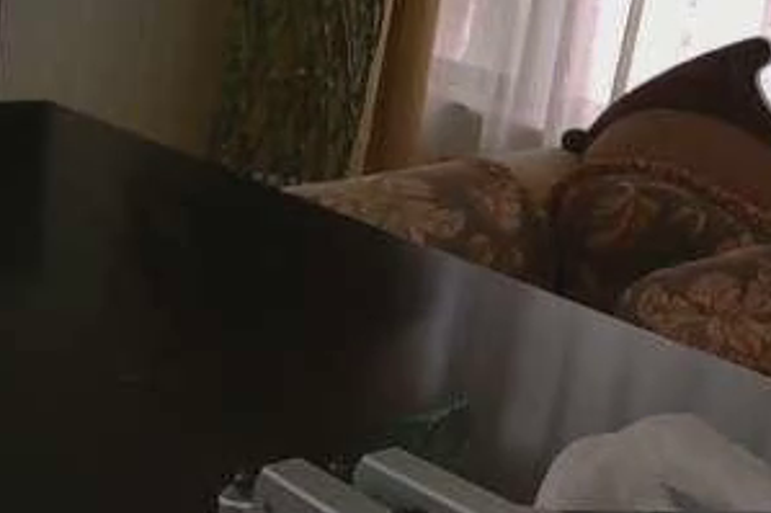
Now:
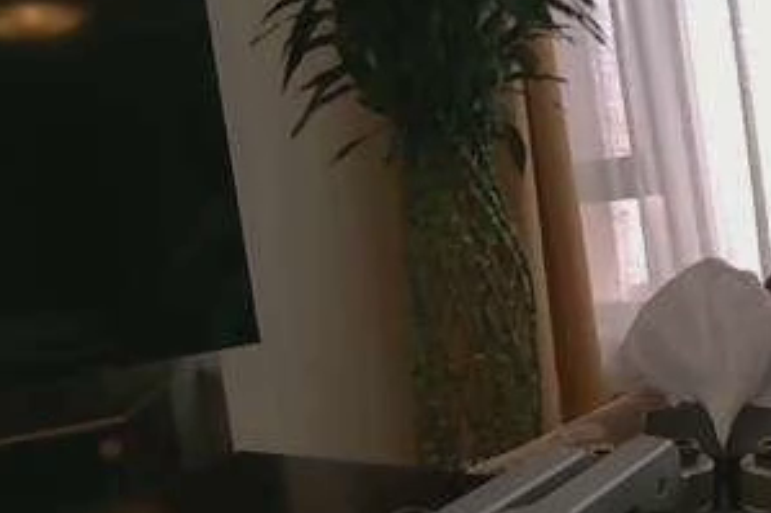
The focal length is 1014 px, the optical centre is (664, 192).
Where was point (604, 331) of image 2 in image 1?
[434, 85]
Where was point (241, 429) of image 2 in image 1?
[7, 59]
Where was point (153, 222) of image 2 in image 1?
out of view
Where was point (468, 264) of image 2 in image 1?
out of view
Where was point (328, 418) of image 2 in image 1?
[112, 83]
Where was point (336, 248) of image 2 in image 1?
out of view
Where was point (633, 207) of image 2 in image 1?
out of view
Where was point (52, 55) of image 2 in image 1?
out of view
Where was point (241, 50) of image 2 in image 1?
out of view
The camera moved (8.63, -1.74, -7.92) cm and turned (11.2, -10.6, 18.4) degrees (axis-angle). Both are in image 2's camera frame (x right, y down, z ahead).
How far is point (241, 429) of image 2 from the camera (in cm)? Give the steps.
Same point in image 1: (7, 59)
Lens distortion: too large to triangulate
Depth ≈ 264.6 cm
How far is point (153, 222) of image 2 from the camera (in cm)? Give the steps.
Same point in image 1: out of view, so can't triangulate
Depth ≈ 234.6 cm
